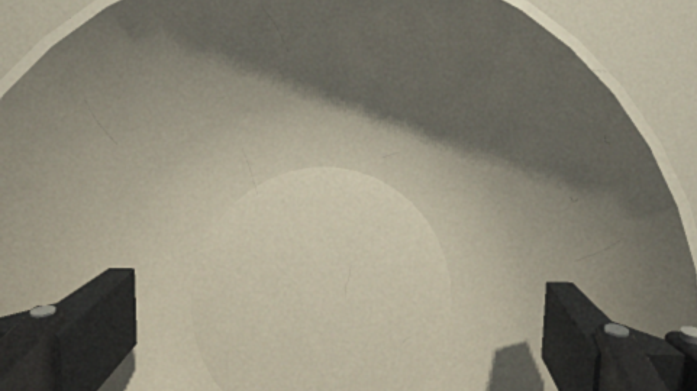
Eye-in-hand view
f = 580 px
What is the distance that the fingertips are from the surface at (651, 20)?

5.7 inches

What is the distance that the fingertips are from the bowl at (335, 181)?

1.7 inches

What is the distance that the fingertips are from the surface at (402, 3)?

3.3 inches

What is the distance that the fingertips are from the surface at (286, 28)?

3.1 inches

